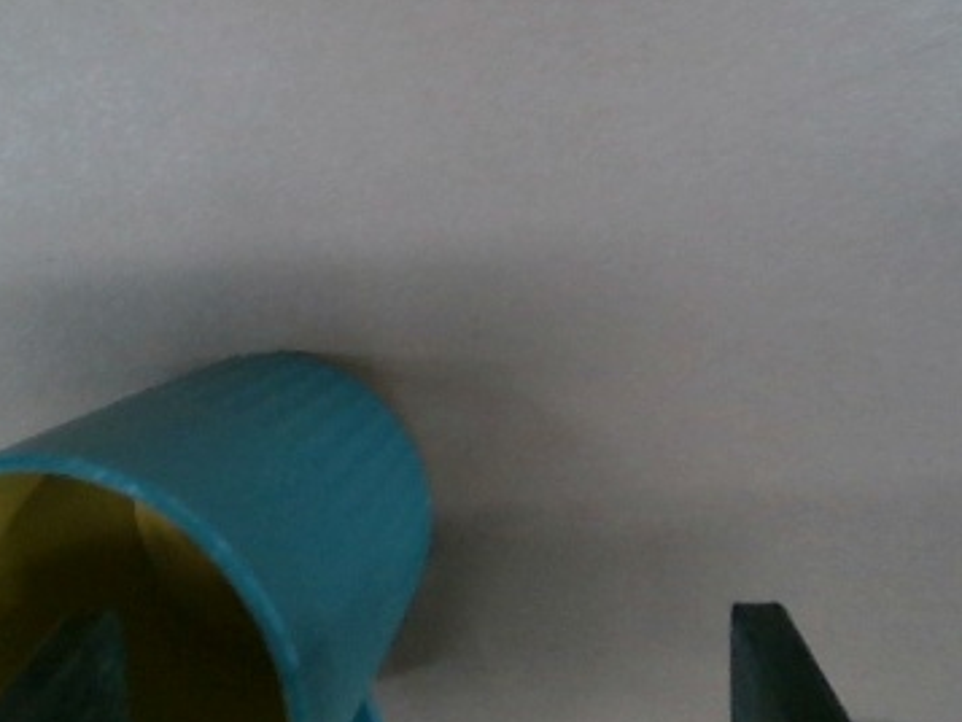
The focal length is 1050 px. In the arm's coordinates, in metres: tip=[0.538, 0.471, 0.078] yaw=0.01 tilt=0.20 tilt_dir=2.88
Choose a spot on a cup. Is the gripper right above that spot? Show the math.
Cup: at (241, 505)
Where the gripper would land: (508, 490)
Gap right in the picture ~ -0.027 m
Gap up in the picture ~ 0.020 m
Picture right, in the arm's axes = (cos(yaw), sin(yaw)) = (cos(0.01), sin(0.01)) = (1.000, 0.010)
Picture up, in the arm's axes = (-sin(yaw), cos(yaw)) = (-0.010, 1.000)
Move = gap right * picture right + gap up * picture up = -0.027 * (1.000, 0.010) + 0.020 * (-0.010, 1.000) = (-0.027, 0.020) m
New position = tip + move = (0.538, 0.471) + (-0.027, 0.020) = (0.511, 0.491) m
Length of the move = sqrt((-0.027)**2 + 0.020**2) = 0.034 m
Lined up (within 0.02 m)? 0.034 >= 0.02, so no
